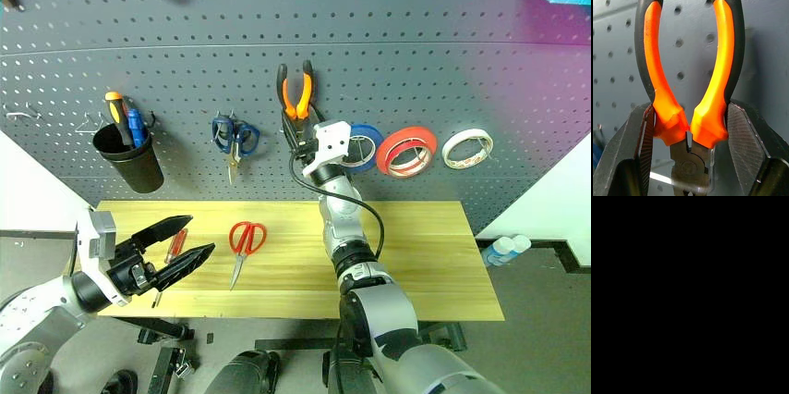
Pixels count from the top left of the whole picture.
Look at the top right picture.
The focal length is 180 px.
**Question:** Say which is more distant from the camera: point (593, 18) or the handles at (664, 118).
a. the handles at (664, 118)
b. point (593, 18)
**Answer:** b

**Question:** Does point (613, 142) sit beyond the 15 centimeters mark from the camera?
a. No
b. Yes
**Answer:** a

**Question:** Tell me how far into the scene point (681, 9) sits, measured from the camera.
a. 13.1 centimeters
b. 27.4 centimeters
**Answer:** a

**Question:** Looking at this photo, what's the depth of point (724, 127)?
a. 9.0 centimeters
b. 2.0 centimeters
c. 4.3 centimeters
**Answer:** a

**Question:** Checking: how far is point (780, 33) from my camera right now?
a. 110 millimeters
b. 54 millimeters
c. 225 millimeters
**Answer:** a

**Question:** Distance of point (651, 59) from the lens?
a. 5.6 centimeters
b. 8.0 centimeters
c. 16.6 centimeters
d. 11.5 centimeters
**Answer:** b

